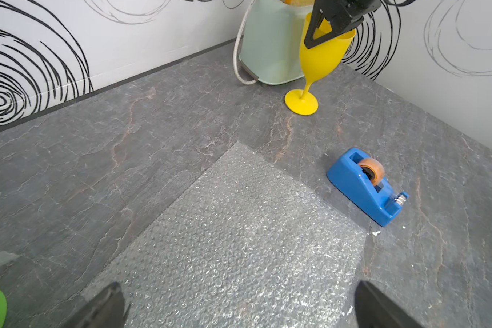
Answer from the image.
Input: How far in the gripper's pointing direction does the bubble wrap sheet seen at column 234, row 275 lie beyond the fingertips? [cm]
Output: 14.8 cm.
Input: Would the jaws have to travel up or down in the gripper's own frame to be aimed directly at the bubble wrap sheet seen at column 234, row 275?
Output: Down.
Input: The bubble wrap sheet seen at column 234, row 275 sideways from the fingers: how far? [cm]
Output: Left by 0.5 cm.
